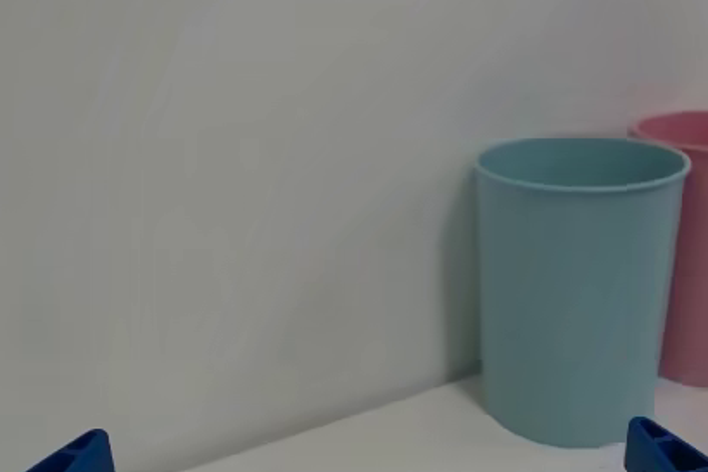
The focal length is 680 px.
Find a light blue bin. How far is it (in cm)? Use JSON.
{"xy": [575, 267], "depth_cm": 48.9}
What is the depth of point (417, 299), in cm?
60.2
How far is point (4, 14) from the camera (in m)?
0.413
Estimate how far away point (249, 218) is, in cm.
51.8
